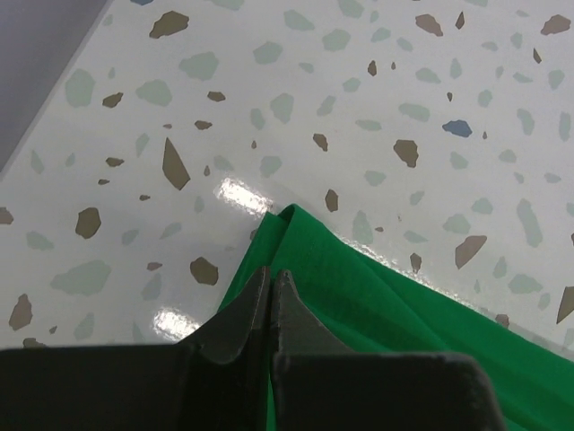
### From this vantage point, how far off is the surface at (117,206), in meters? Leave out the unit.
0.210

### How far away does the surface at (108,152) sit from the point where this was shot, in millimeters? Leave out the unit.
213

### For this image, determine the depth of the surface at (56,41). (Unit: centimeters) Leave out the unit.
21.3

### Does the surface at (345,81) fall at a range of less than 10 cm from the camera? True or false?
False

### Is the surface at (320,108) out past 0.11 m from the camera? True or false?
True

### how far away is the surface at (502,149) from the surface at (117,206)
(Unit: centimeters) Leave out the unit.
24.8

